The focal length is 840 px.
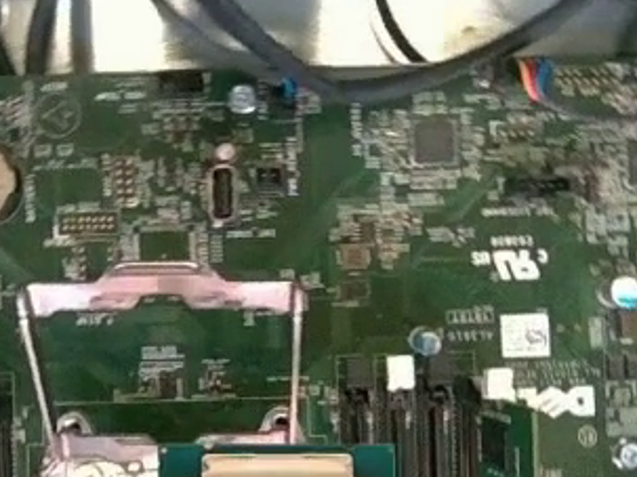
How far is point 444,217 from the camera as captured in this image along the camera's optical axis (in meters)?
0.231

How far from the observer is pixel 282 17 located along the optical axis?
243 millimetres

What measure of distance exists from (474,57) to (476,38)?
0.087 ft

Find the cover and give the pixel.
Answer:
[165,293]

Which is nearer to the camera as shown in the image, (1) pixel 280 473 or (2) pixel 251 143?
(1) pixel 280 473

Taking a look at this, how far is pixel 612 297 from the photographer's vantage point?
231 mm

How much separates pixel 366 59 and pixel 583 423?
117 mm

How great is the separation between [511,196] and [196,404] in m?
0.102

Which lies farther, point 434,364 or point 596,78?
point 596,78

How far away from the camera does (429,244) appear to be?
0.230 metres

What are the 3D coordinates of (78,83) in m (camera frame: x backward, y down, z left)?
(-0.223, -0.042, 0.065)

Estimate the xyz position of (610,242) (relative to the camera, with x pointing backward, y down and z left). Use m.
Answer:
(-0.234, 0.001, -0.079)

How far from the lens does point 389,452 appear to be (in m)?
0.165

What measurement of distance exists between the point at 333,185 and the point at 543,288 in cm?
6.3

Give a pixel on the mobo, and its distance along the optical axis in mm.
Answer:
(518, 183), 228 mm

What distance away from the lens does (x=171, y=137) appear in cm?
22.5

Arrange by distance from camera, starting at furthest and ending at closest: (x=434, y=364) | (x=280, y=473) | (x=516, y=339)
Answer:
1. (x=516, y=339)
2. (x=434, y=364)
3. (x=280, y=473)

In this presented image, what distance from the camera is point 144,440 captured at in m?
0.206

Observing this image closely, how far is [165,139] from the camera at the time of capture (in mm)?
225
